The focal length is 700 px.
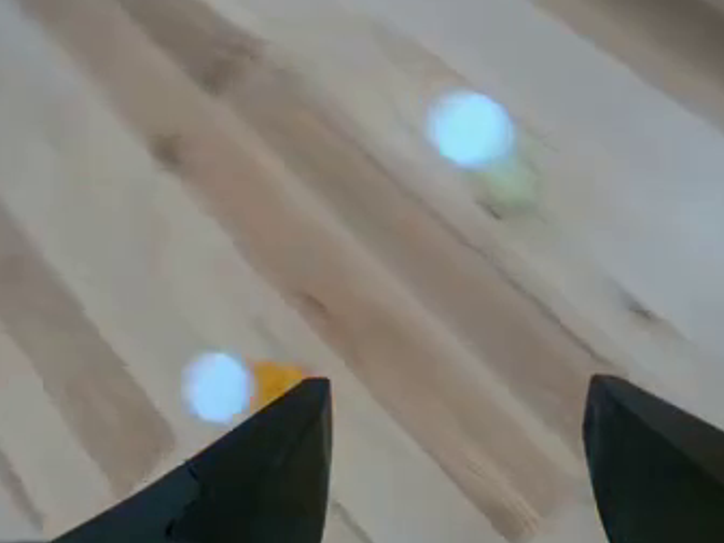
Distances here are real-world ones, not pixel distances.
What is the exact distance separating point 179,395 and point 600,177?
0.221m

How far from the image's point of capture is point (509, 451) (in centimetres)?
27.6

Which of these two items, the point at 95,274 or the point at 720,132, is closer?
the point at 720,132

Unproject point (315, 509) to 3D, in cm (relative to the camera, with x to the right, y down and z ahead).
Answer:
(-0.6, 3.1, 9.2)

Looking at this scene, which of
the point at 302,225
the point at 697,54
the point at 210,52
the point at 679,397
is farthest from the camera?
the point at 210,52

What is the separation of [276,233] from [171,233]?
0.064 meters

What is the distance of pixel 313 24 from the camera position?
35.5 cm

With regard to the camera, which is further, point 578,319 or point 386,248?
point 386,248

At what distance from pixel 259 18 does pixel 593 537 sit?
294 millimetres

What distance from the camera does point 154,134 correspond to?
38.6cm

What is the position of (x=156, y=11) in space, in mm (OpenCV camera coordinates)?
(-115, -146, 402)

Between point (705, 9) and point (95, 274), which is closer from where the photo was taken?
point (705, 9)

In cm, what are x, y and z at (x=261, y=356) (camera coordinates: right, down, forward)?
(-4.7, 4.0, 33.2)

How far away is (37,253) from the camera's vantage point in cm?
40.6

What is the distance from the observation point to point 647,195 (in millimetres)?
272

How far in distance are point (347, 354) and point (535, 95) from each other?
0.457 ft

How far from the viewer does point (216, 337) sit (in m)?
0.345

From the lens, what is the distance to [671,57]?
0.278 meters

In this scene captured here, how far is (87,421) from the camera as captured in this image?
369 millimetres

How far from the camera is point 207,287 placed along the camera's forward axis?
0.352m

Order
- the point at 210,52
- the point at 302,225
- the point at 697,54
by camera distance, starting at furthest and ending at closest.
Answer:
the point at 210,52 > the point at 302,225 > the point at 697,54

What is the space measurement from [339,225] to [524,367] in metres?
0.108

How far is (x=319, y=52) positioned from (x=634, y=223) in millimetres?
175
